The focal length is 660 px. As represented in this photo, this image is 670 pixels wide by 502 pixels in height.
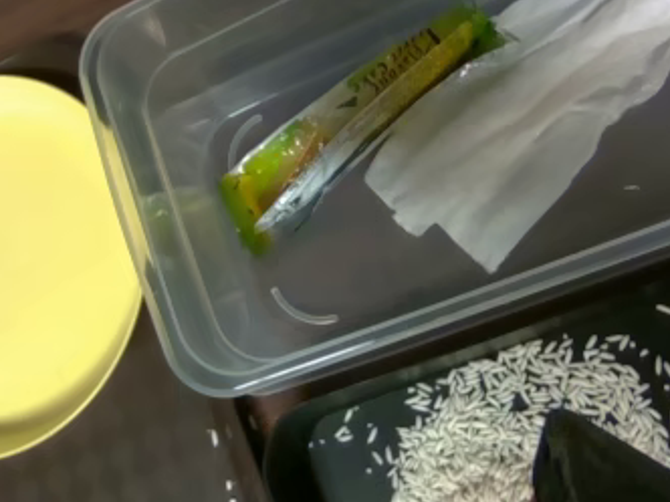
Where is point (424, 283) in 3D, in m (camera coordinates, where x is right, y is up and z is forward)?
(0.035, -0.013, 0.276)

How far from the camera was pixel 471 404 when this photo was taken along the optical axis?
27.3 cm

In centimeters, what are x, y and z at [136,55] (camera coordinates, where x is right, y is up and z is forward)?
(-6.8, 6.8, 21.6)

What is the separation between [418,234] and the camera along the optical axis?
27.6cm

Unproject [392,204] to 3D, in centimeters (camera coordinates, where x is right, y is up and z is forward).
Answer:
(2.2, 1.9, 26.9)

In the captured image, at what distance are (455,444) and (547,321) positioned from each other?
0.061 meters

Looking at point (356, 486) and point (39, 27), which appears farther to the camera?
point (39, 27)

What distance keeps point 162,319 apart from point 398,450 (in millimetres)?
124

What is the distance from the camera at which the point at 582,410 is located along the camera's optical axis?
0.878ft

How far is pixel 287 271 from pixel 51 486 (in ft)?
0.492

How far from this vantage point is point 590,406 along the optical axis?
0.877ft

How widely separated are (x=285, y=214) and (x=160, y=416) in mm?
108

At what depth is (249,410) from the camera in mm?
285

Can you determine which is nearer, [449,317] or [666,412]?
[449,317]

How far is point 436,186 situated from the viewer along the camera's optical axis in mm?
268

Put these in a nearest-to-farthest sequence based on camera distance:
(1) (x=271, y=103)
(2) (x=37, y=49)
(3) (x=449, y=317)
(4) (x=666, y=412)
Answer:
(3) (x=449, y=317) → (4) (x=666, y=412) → (1) (x=271, y=103) → (2) (x=37, y=49)

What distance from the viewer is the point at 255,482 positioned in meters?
0.280

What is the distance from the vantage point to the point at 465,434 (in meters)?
0.271

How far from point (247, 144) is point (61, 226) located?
0.101 metres

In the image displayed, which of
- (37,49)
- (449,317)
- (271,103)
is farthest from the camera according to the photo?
(37,49)

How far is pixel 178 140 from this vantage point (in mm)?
249

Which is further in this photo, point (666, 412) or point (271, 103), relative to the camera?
point (271, 103)
